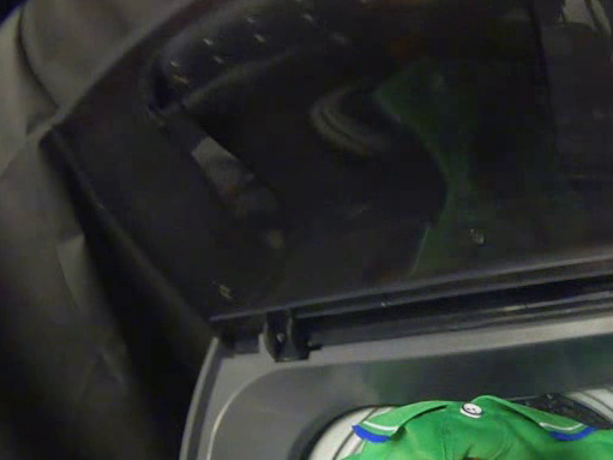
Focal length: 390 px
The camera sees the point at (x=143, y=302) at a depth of 630 millimetres.
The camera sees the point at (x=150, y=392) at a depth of 576 millimetres.
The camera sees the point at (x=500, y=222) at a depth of 165 millimetres.
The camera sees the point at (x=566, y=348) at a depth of 157 millimetres.
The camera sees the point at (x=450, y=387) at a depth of 208 millimetres.
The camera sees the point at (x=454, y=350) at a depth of 188 millimetres.
